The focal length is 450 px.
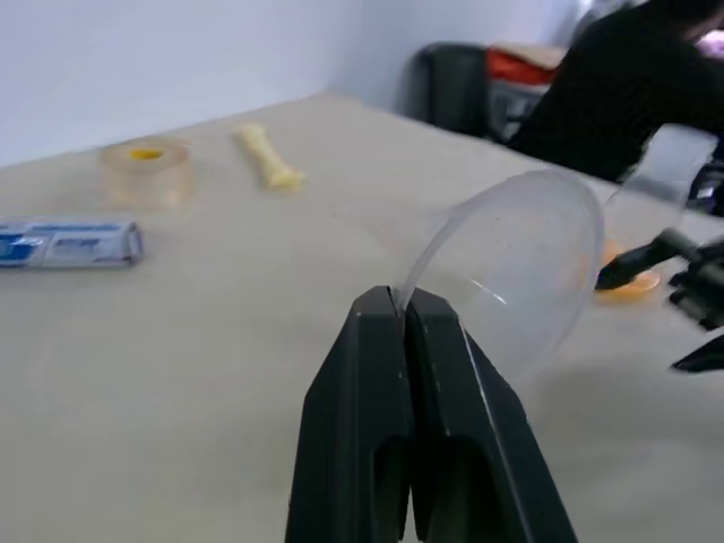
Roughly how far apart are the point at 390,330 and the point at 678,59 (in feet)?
3.904

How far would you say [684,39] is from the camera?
0.940 meters

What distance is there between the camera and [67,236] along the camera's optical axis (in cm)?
39.9

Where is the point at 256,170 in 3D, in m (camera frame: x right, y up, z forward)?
(-0.142, 0.140, 0.603)

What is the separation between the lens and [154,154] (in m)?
0.514

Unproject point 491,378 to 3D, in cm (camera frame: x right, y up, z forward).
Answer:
(2.0, -1.6, 6.7)

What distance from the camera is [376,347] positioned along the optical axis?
0.226ft

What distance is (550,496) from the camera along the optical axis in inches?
2.18

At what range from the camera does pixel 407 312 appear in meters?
0.080

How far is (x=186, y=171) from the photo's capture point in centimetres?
53.0

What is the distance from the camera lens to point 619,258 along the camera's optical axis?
1.117 ft

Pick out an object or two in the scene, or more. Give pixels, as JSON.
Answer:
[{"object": "clear funnel", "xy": [526, 266]}]
